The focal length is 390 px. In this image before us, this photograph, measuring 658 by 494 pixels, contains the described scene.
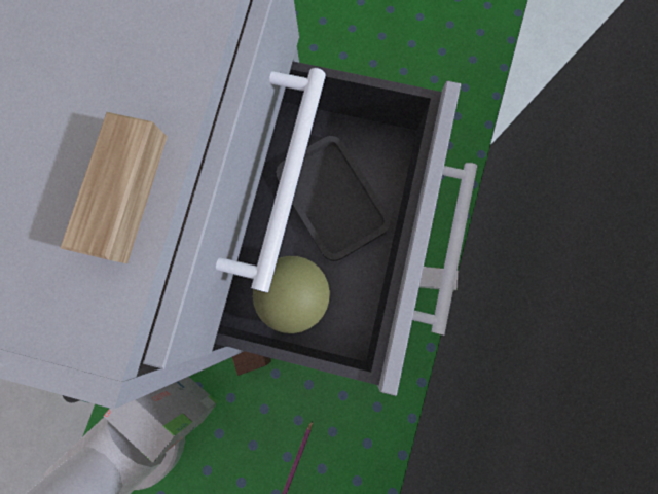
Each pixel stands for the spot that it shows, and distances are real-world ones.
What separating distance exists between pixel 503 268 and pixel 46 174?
94.6 centimetres

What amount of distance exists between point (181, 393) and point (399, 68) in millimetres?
668

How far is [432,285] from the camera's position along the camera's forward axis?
2.078ft

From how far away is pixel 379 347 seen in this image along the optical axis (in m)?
0.31

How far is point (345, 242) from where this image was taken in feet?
1.24

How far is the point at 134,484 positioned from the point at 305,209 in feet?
1.42

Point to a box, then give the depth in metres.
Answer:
(162,417), 0.493 metres

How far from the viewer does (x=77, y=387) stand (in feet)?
0.62

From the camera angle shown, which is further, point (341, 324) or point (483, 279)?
point (483, 279)

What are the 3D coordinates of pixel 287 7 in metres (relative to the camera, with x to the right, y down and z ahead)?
(-0.028, -0.163, 0.267)

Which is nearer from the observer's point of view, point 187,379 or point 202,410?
point 202,410

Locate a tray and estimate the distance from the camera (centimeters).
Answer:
(336, 200), 38.6 centimeters

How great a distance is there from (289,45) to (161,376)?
245 mm

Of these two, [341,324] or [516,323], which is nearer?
[341,324]

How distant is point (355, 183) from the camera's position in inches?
15.28

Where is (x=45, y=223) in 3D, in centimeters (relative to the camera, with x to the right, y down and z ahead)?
(-14.5, -1.2, 20.1)

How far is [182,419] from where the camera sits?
20.55 inches

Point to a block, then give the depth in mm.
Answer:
(115, 188), 183 mm

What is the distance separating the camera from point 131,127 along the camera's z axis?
0.616 feet

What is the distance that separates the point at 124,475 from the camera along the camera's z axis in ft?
1.62

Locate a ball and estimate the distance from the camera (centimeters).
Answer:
[293, 295], 31.0 centimeters
